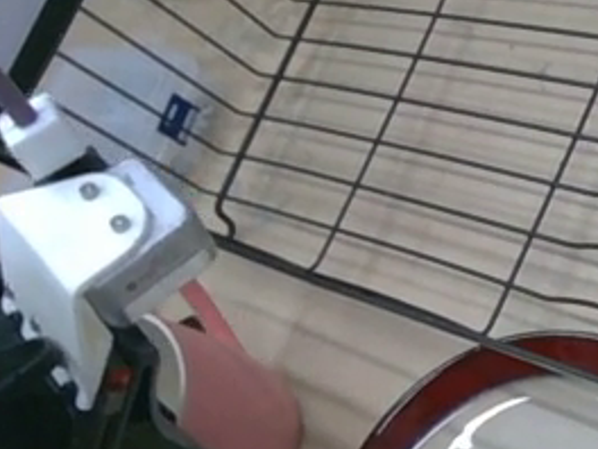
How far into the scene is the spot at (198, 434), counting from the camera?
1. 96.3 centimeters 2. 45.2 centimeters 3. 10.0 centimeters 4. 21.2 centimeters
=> 2
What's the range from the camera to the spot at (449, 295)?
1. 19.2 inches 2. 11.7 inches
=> 1
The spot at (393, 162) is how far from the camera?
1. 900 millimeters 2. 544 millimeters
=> 2
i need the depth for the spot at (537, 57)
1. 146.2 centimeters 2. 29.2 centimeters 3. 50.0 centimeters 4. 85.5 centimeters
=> 3
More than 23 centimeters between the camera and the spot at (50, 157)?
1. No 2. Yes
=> 2
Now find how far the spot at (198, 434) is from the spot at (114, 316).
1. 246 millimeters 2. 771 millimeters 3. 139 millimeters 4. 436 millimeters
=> 3
